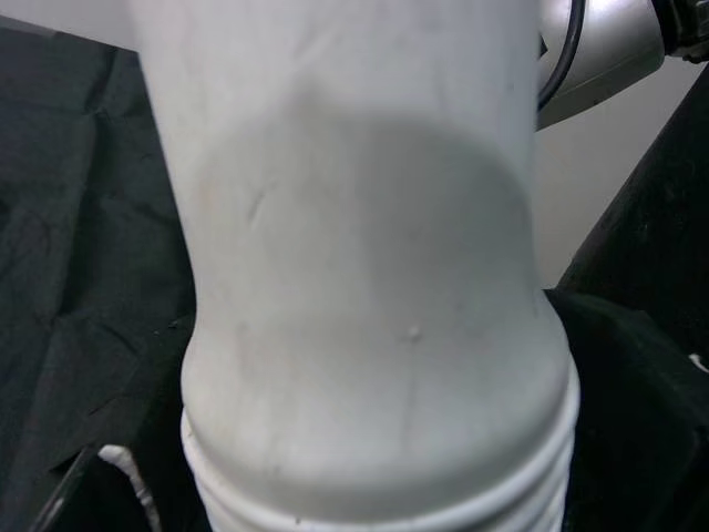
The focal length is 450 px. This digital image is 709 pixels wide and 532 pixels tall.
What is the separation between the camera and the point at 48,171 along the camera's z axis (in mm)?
317

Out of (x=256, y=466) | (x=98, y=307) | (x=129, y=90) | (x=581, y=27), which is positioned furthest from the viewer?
(x=129, y=90)

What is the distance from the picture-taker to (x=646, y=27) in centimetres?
20.1

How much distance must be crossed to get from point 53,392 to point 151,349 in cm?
18.1

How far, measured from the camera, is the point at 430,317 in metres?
0.060

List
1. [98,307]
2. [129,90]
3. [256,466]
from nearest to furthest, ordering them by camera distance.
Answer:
[256,466] < [98,307] < [129,90]

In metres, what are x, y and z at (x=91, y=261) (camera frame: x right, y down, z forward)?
(-0.162, -0.004, 0.268)

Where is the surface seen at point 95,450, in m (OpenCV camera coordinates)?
(-0.033, 0.022, 0.055)

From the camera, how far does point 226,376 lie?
0.062 meters

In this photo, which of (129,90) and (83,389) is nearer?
(83,389)

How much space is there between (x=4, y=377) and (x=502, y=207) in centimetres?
23.8

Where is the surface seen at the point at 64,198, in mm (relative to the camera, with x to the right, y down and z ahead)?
(-199, -45, 301)

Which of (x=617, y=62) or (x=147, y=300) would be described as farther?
(x=147, y=300)

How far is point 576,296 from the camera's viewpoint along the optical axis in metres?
0.081

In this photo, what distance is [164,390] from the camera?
63mm

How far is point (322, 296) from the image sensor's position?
0.194 ft

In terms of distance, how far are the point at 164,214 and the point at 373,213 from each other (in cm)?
30.1

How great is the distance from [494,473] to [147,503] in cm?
4.5

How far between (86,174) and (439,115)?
0.347m

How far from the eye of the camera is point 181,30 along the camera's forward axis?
55 millimetres

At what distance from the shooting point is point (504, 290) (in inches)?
2.46

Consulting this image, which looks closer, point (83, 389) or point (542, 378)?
point (542, 378)

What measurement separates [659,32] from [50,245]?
337 mm
